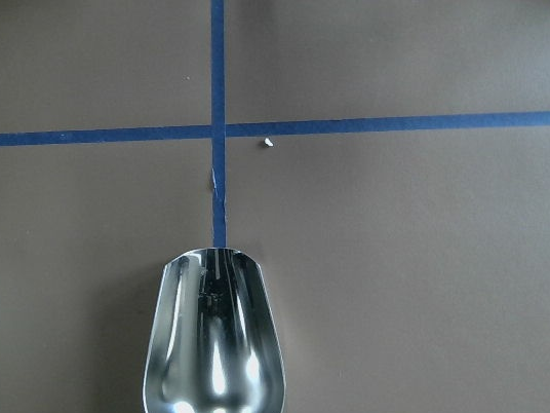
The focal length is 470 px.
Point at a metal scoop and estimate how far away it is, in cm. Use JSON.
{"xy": [213, 374], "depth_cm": 34.1}
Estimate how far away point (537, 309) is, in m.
0.344
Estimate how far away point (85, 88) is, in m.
0.374
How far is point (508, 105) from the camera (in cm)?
34.5
